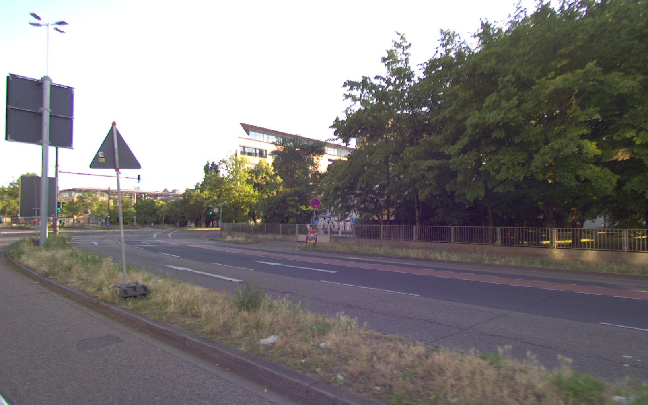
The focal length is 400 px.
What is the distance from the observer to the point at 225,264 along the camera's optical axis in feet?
47.2

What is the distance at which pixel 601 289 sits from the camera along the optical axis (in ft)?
30.4

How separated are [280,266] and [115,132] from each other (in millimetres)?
7827

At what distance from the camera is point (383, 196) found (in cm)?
2381

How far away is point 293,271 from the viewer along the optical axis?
12540 millimetres

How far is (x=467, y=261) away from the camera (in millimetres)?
15844

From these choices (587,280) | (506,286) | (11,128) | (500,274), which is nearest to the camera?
(506,286)

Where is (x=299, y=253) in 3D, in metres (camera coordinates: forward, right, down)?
(21.39, -1.27, 2.67)

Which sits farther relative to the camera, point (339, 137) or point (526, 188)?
point (339, 137)

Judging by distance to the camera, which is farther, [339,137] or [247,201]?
[247,201]

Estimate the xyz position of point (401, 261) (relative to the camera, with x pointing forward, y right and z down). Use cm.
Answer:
(1743, 338, 249)

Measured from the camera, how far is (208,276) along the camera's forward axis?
1085 cm

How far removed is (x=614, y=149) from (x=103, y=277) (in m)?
16.4

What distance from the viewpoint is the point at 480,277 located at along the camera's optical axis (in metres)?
11.4

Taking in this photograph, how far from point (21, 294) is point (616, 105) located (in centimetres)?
1891

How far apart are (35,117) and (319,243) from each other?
57.7 feet

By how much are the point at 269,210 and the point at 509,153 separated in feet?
74.4

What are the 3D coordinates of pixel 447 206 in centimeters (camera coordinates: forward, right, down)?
(2471, 760, 27)

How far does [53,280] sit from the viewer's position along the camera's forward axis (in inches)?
354

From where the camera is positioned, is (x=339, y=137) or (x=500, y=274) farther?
(x=339, y=137)

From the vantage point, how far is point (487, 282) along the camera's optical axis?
33.9 feet

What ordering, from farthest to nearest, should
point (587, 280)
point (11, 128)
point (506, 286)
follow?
1. point (11, 128)
2. point (587, 280)
3. point (506, 286)

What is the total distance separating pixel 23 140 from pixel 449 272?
705 inches
